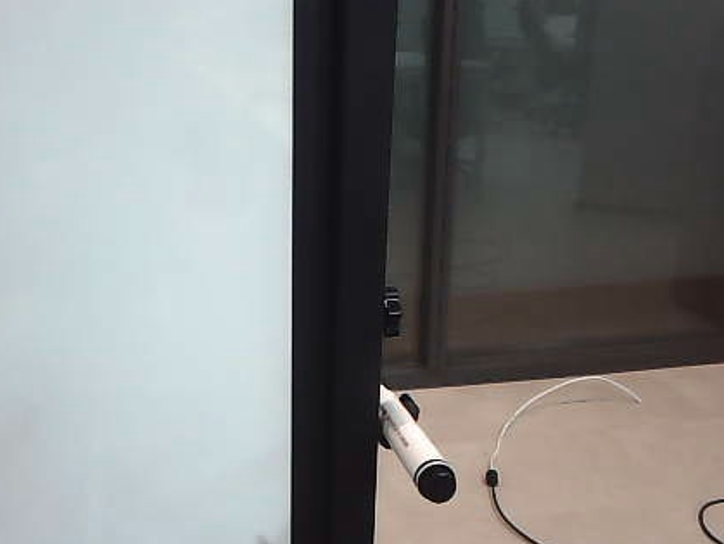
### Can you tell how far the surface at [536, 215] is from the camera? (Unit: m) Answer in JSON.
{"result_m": 2.19}

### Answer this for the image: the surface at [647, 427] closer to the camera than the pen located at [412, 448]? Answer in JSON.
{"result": false}

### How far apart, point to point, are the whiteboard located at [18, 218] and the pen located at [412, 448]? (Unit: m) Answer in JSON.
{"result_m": 0.18}

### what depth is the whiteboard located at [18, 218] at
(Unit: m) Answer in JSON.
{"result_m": 0.29}

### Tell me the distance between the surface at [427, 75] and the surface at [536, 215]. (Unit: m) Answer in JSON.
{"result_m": 0.50}

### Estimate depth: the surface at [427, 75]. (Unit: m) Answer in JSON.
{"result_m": 2.00}

